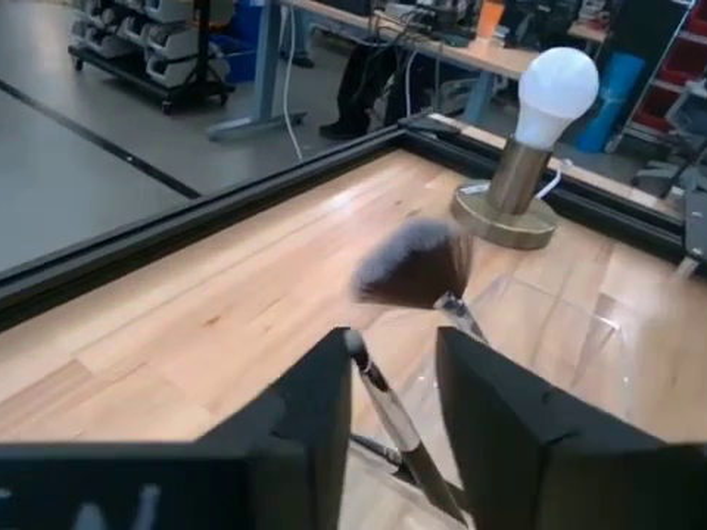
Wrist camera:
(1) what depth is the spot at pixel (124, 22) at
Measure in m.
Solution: 2.526 m
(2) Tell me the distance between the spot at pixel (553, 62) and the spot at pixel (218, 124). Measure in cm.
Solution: 233.7 cm
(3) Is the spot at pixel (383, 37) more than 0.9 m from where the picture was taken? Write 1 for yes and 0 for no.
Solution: 1
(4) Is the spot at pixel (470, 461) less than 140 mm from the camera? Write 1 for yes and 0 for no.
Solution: 1
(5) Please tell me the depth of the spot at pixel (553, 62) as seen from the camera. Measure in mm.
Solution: 361 mm
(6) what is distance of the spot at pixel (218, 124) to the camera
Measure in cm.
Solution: 246.3 cm
